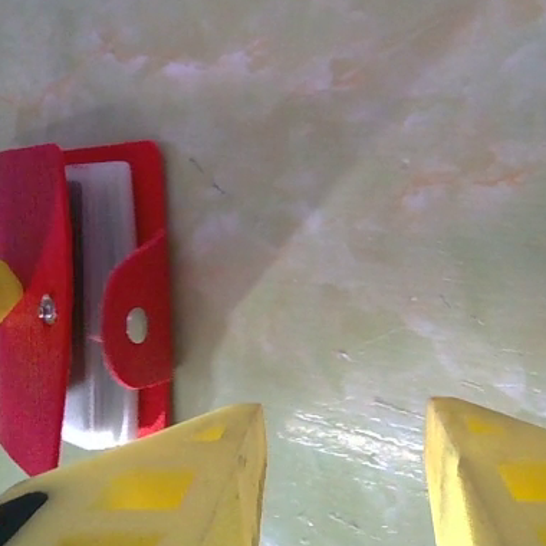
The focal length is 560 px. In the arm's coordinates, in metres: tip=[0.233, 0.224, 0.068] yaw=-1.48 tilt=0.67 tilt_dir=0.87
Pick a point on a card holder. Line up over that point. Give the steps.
Card holder: pixel (144, 223)
Going straight down, the gripper lands at: (452, 354)
Error right in the image ≈ -0.102 m
Error up in the image ≈ 0.035 m
Image right, in the arm's axes = (cos(yaw), sin(yaw)) = (cos(-1.48), sin(-1.48)) = (0.091, -0.996)
Image up, in the arm's axes = (-sin(yaw), cos(yaw)) = (0.996, 0.091)
Move = error right × image right + error up × image up = -0.102 × (0.091, -0.996) + 0.035 × (0.996, 0.091) = (0.026, 0.105) m
Target = tip + move = (0.233, 0.224) + (0.026, 0.105) = (0.259, 0.329) m
Length of the move = √(0.026² + 0.105²) = 0.108 m
Lined up to begin with (within 0.02 m)? 0.108 ≥ 0.02, so no
